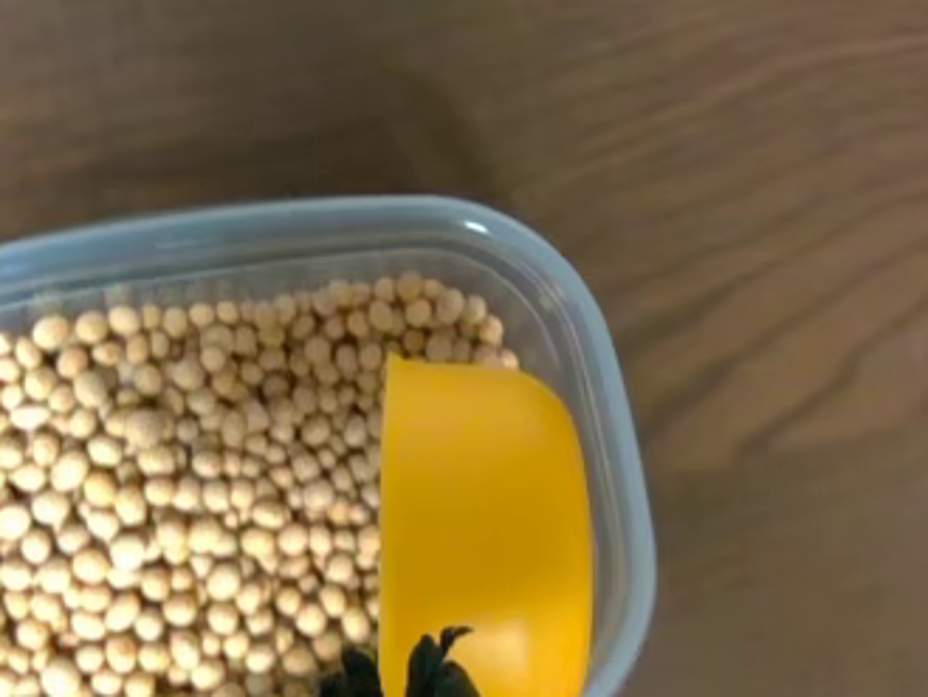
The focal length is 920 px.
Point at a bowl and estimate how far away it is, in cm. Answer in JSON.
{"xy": [252, 252], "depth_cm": 18.7}
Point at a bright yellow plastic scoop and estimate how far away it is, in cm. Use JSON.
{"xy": [483, 478], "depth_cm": 12.9}
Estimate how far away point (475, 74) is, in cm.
27.1
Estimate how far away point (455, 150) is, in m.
0.27
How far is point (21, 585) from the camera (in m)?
0.18
